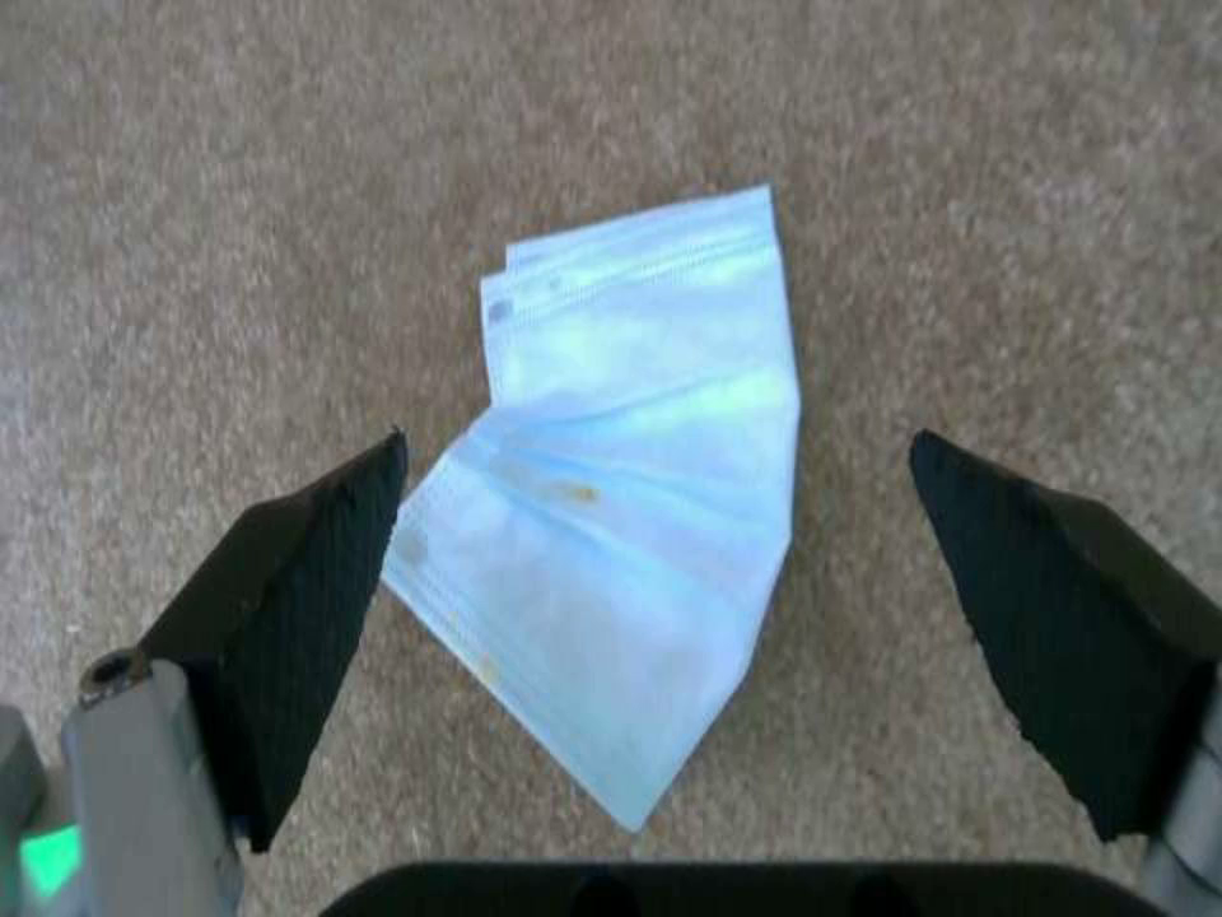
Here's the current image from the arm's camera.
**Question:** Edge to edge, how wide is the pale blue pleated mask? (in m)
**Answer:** 0.089 meters

